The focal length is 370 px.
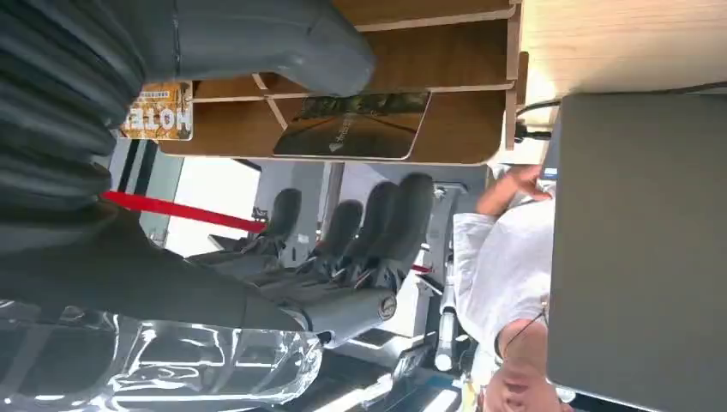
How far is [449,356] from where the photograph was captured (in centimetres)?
191.4

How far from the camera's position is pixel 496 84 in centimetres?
12.4

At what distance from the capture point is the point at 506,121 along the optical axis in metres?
0.141

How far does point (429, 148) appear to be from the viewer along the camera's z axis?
0.516 ft

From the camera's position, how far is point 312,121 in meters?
0.140

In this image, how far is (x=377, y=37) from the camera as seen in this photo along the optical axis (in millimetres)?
147

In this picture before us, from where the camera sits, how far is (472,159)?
0.494 ft
